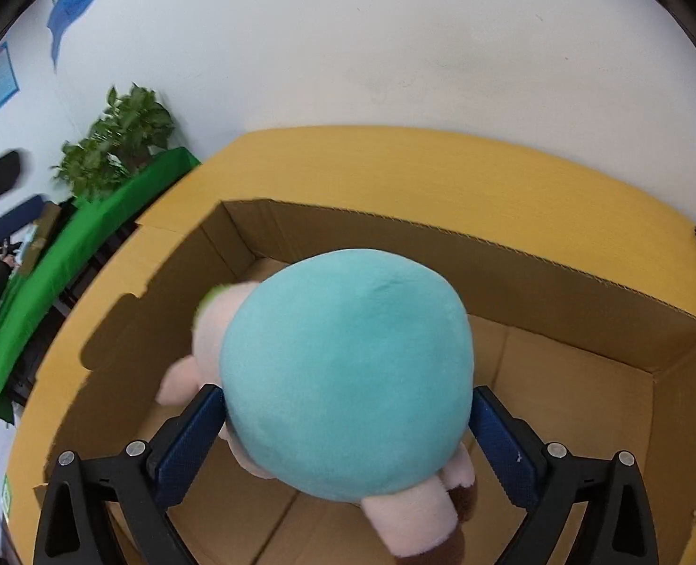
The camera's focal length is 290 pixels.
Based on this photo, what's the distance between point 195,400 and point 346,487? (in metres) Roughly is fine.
0.06 metres
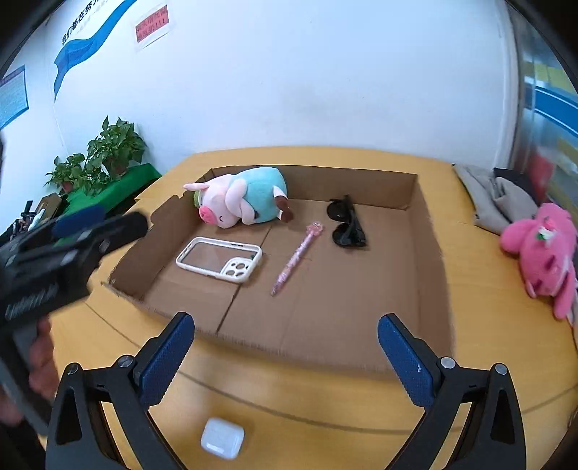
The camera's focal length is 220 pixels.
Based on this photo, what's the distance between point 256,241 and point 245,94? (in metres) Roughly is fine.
0.64 metres
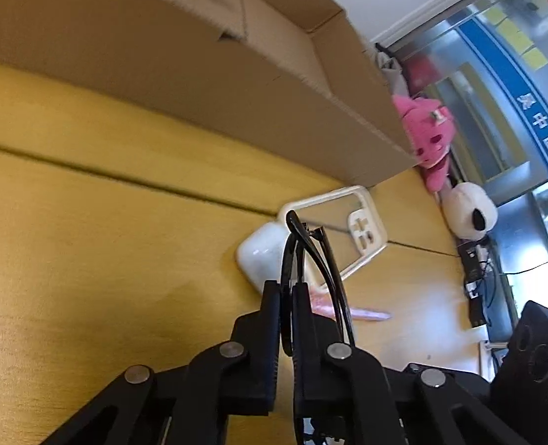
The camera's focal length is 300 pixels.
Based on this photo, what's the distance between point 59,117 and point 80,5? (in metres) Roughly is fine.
0.06 metres
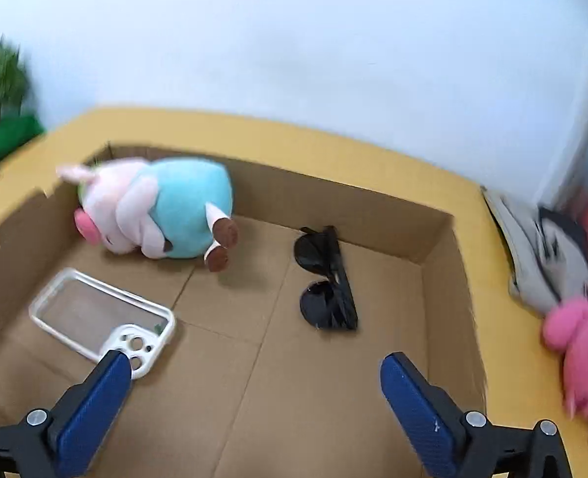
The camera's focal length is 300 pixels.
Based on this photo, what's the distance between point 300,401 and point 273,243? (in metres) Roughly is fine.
0.19 metres
